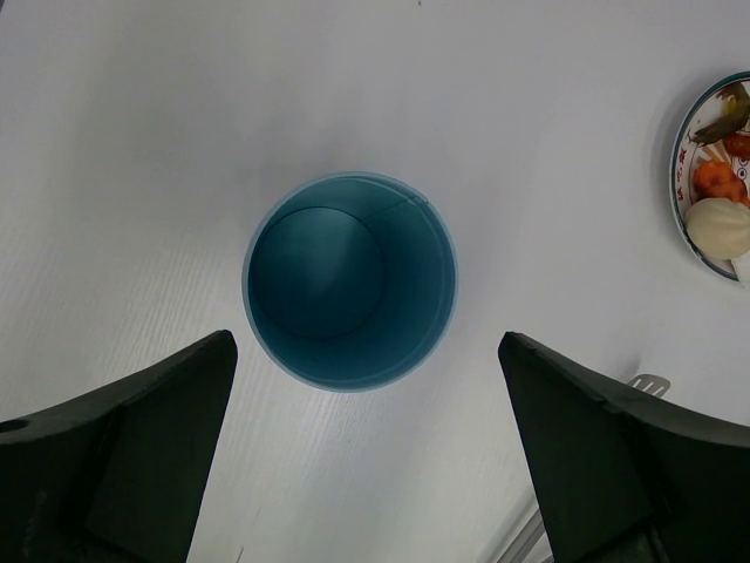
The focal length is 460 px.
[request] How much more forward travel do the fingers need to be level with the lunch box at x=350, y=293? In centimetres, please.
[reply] 15.2 cm forward.
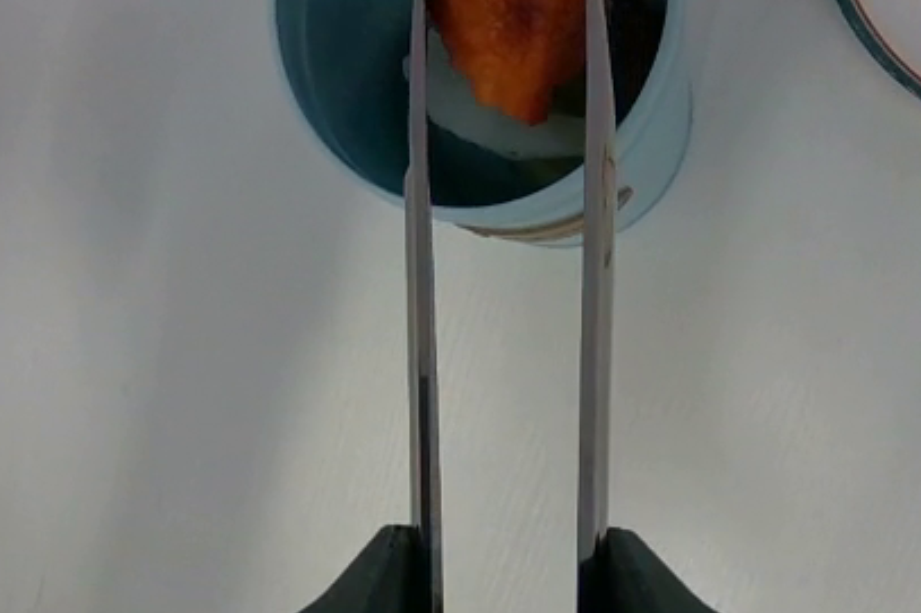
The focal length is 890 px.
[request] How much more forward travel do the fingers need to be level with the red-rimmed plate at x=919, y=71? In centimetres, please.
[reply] 22.7 cm forward.
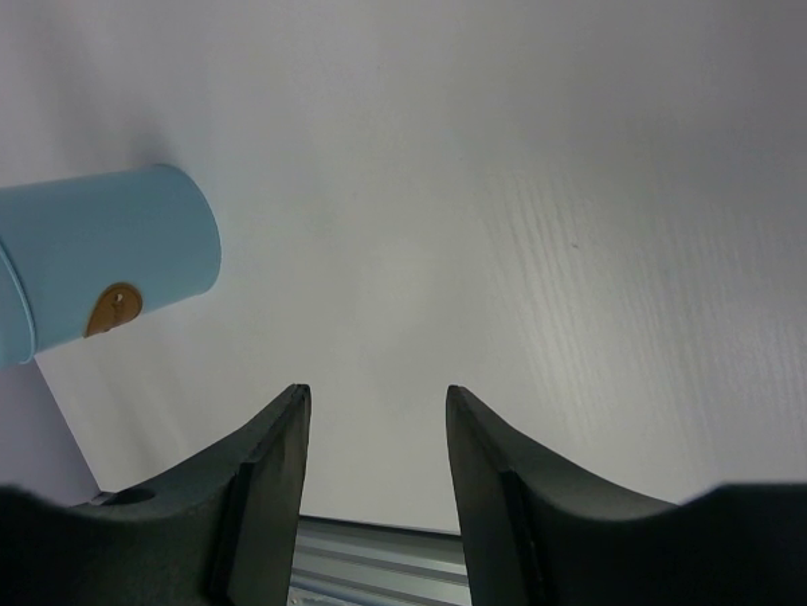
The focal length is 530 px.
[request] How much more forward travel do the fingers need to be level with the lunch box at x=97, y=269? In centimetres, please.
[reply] 15.1 cm forward.
